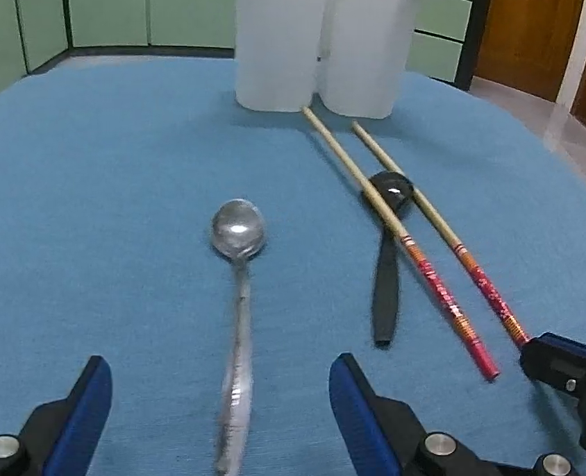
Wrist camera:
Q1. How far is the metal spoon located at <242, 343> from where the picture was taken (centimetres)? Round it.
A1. Looking through the camera, the metal spoon located at <242, 343> is about 17 centimeters away.

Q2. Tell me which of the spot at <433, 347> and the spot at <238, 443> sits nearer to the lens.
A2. In the depth comparison of the spot at <433, 347> and the spot at <238, 443>, the closer one is the spot at <238, 443>.

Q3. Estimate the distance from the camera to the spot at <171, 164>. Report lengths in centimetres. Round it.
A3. In camera coordinates, the spot at <171, 164> has a depth of 27 centimeters.

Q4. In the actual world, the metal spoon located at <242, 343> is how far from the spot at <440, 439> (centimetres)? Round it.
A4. The spot at <440, 439> lies at a distance from the metal spoon located at <242, 343> of about 11 centimeters.

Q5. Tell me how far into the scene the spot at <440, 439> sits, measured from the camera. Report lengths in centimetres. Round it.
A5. Seen from the camera, the spot at <440, 439> lies at a depth of 8 centimeters.

